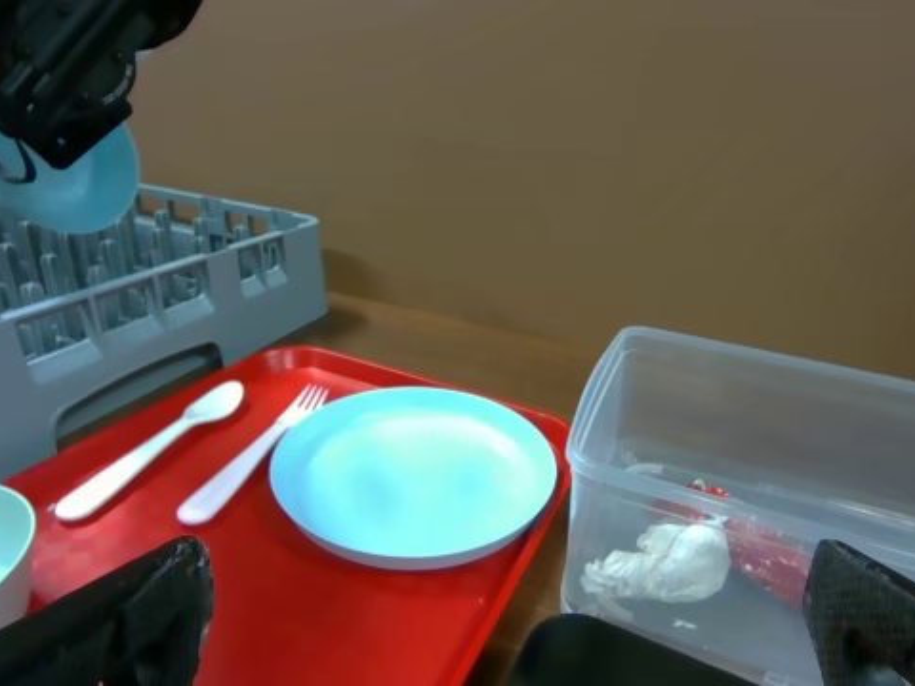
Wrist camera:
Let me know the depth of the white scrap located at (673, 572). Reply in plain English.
11.0 inches.
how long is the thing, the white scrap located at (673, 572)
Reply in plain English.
around 2.7 inches
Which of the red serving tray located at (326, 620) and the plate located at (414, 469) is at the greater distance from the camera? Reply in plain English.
the plate
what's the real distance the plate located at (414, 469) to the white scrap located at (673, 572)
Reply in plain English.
About 7.8 inches apart.
